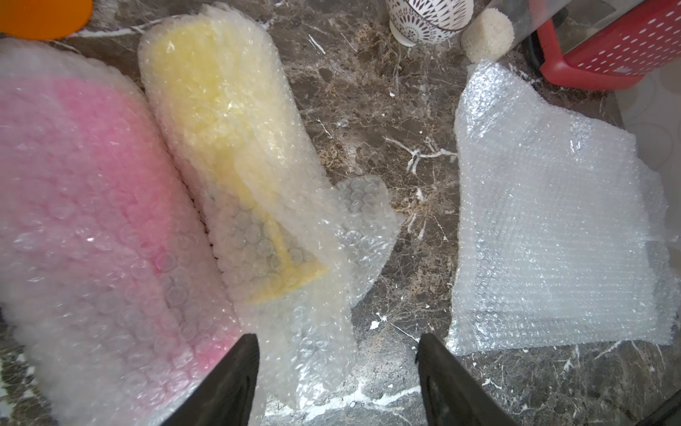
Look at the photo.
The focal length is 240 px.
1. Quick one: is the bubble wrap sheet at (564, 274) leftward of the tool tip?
No.
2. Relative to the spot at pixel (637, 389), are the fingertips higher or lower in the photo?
Higher.
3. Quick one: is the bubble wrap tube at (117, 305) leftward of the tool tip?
Yes.
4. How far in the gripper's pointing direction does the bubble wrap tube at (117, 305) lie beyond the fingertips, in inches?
0.9 in.
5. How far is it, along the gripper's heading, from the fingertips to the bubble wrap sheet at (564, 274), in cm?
19.9 cm.
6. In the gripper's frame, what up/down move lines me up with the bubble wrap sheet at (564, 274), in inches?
5.3 in down.
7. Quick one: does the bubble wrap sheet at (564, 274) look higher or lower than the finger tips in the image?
Higher.
